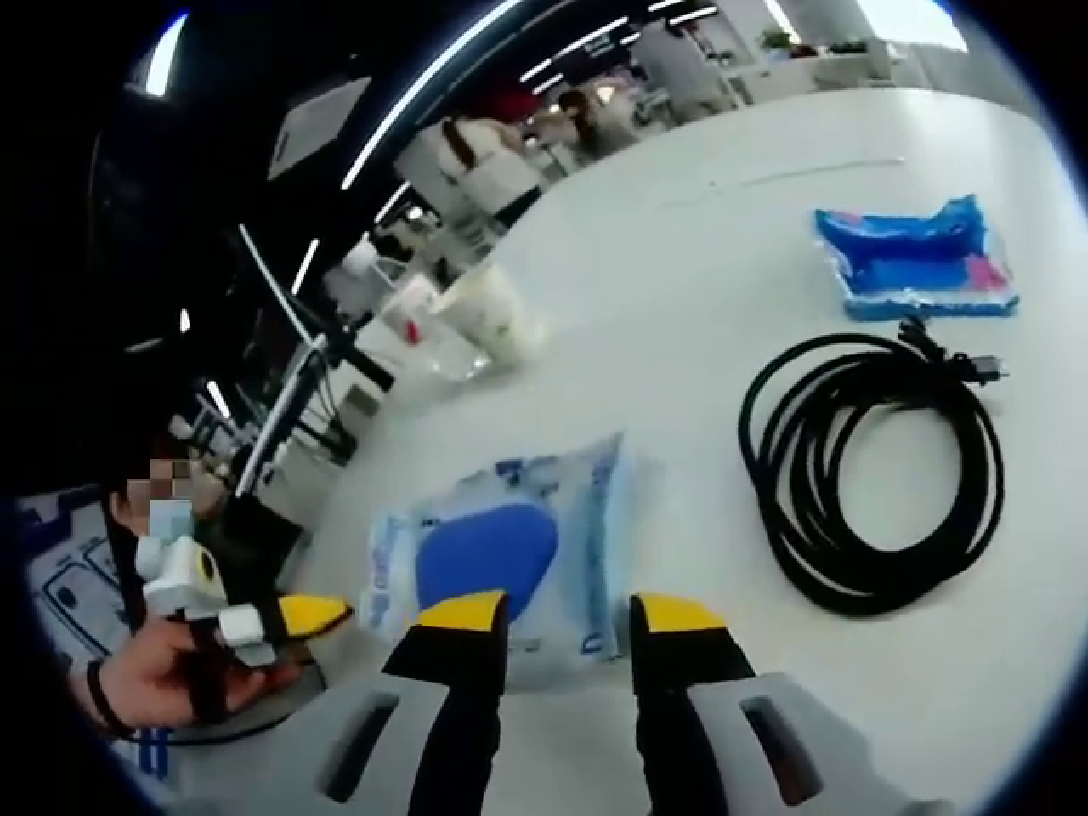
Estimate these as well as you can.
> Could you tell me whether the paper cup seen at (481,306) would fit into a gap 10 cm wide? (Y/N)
Y
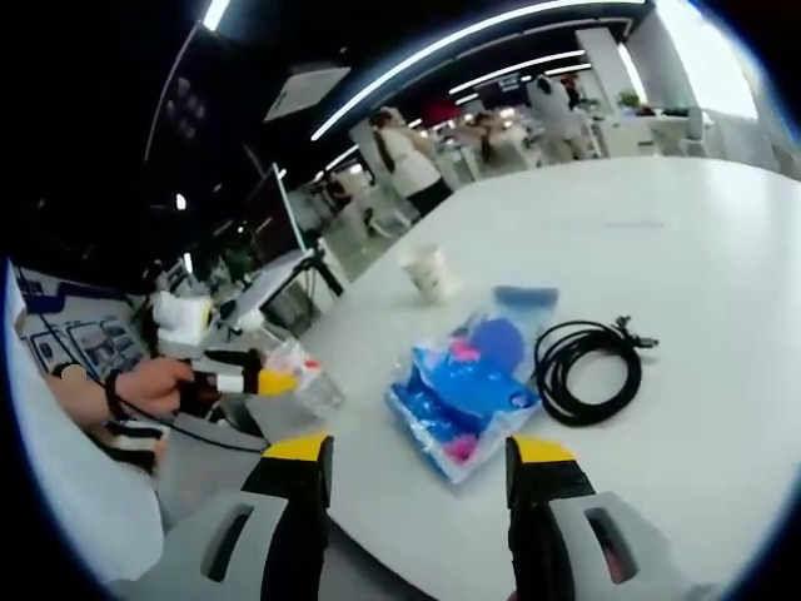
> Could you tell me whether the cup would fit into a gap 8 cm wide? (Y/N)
Y
